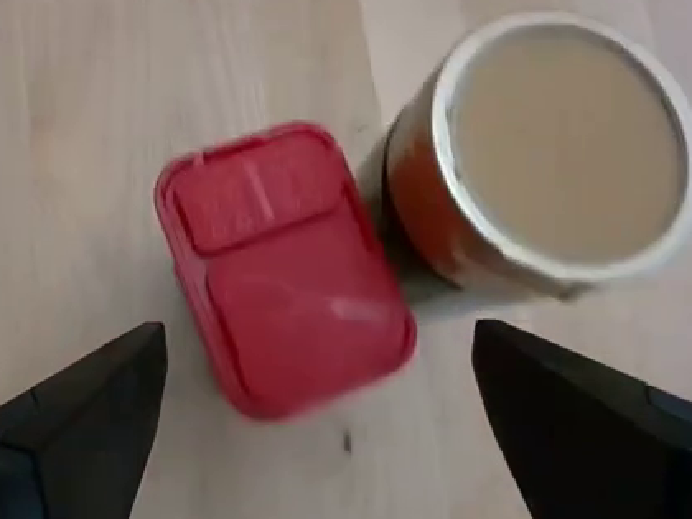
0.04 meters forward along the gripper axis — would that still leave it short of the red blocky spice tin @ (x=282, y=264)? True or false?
false
